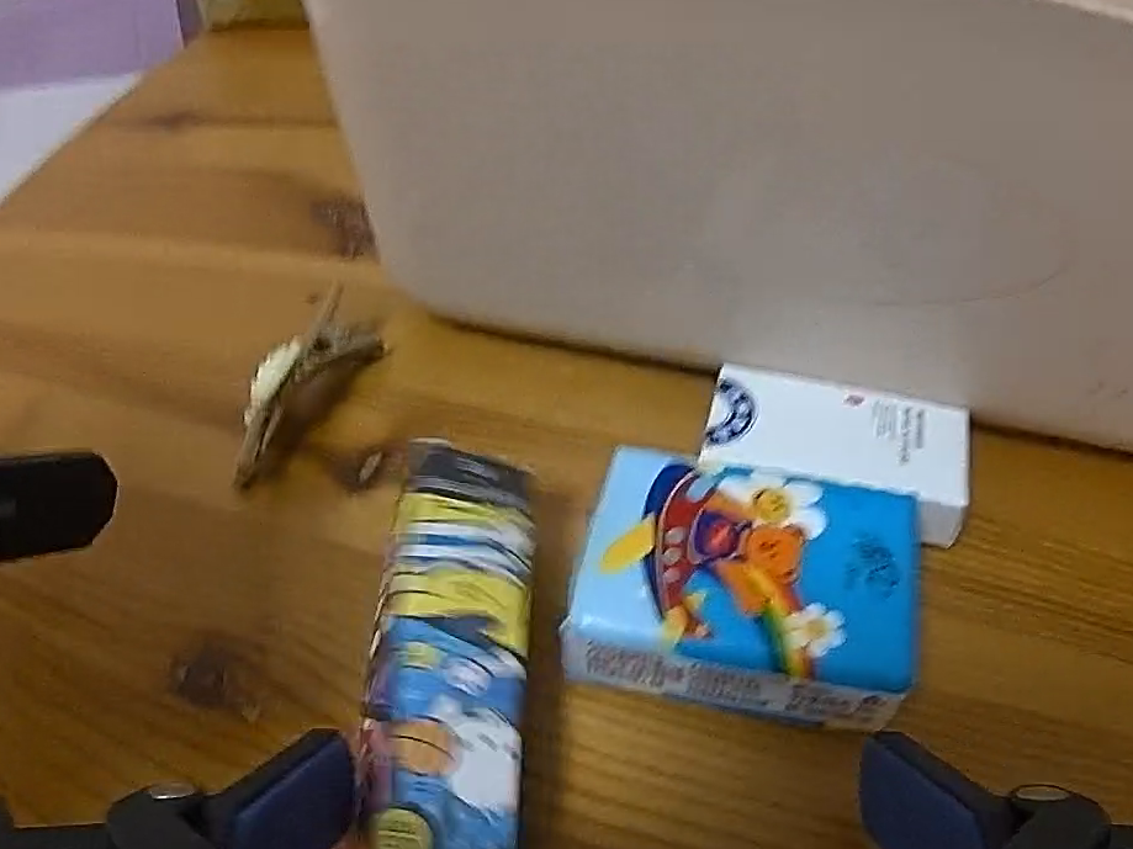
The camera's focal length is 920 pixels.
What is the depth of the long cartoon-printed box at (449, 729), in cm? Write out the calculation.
Actual size ≈ 2.8 cm
Endpoints: (362, 725), (523, 733)
Size in pixels = √((523 - 362)² + (733 - 725)²) = 161 px
Distance = focal length · actual size / size in pixels = 920 · 2.8 / 161 = 16.0 cm
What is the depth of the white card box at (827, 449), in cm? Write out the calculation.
Actual size ≈ 6.1 cm
Endpoints: (707, 420), (971, 484)
Size in pixels = √((971 - 707)² + (484 - 420)²) = 272 px
Distance = focal length · actual size / size in pixels = 920 · 6.1 / 272 = 20.6 cm
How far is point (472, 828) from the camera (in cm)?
14.3
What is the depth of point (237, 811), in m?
0.098
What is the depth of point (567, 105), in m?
0.167
